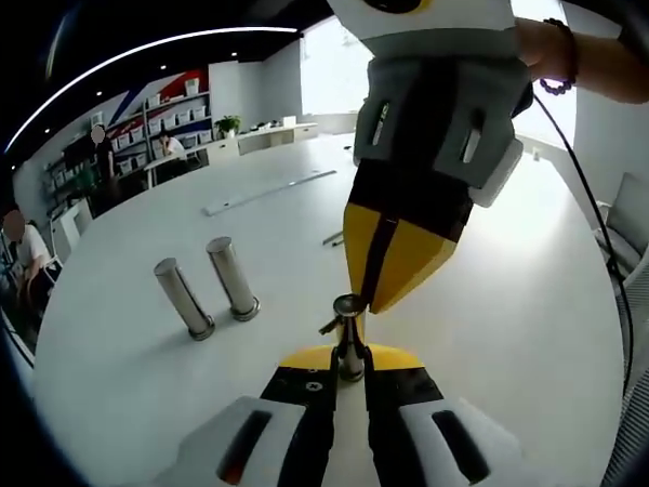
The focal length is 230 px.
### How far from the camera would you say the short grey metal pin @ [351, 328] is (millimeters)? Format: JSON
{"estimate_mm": 92}

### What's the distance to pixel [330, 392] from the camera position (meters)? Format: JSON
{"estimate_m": 0.072}

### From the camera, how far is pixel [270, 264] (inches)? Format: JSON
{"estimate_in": 9.0}

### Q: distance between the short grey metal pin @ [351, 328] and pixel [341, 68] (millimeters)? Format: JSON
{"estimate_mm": 3964}

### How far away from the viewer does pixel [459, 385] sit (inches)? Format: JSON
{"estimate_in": 4.1}

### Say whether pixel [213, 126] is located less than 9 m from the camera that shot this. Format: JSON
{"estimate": true}

